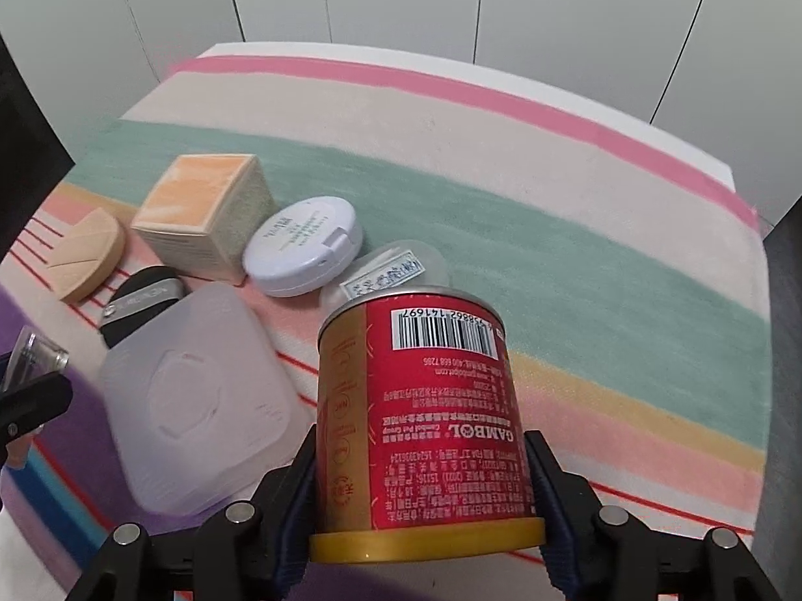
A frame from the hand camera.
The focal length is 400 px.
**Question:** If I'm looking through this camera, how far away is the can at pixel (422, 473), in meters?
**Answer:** 0.076 m

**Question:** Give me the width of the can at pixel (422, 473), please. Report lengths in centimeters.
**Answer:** 4.9 cm

